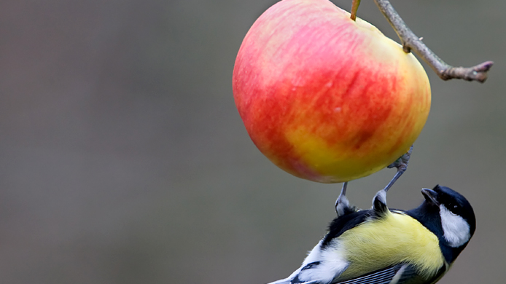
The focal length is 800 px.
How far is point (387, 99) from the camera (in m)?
0.306
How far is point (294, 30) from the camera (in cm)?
31.0
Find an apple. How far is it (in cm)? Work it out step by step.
Pixel: (327, 92)
Edge pixels: (243, 41), (412, 143)
Size in the image = sqrt((412 - 243)^2 + (143 - 41)^2) = 197 px
Physical size: about 7.7 cm
Depth = focal length * physical size / size in the image = 800 * 7.7 / 197 = 31.3 cm
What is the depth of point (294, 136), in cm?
31.3
